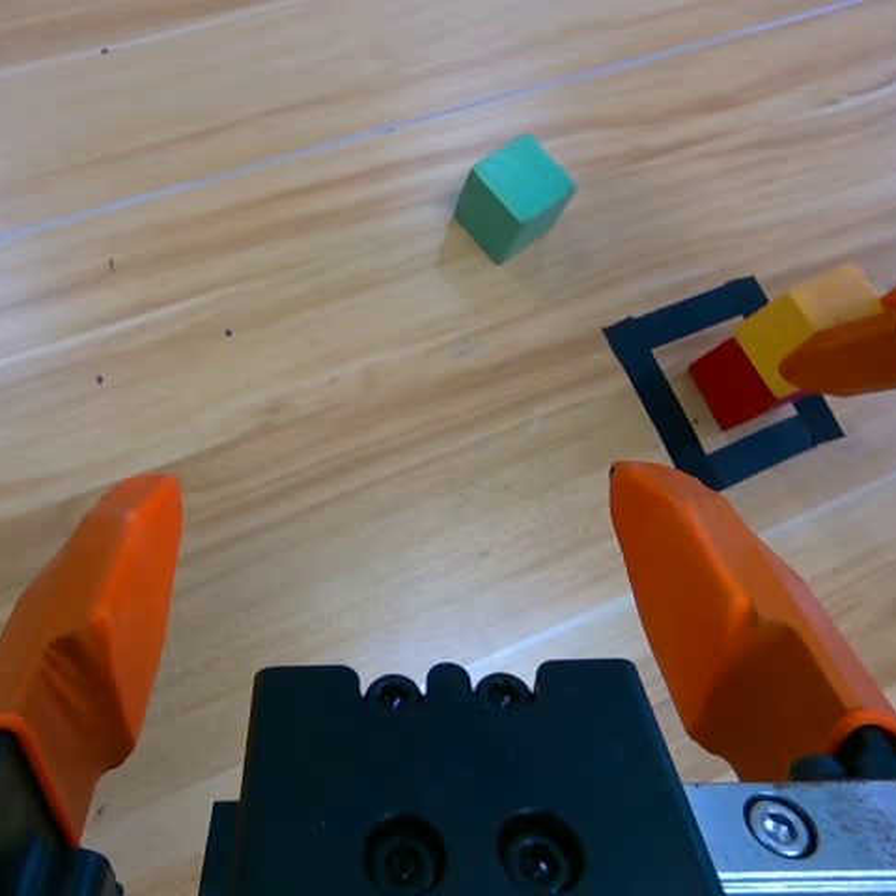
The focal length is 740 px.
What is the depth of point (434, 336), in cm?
38.3
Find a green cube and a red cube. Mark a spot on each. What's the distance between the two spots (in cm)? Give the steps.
Green cube: pixel (512, 196), depth ≈ 36.4 cm
Red cube: pixel (727, 378), depth ≈ 36.9 cm
Gap in the image plane ≈ 14.2 cm
Depth gap = 36.9 - 36.4 = 0.5 cm
Total distance = √(gap in the image plane² + depth gap²) = √(14.2² + 0.5²) = 14.2 cm
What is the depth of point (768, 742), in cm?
9.4
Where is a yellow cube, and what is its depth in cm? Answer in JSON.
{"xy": [803, 322], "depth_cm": 31.5}
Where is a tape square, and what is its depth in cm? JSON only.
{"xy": [652, 381], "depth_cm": 39.0}
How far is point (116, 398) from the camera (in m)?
0.36
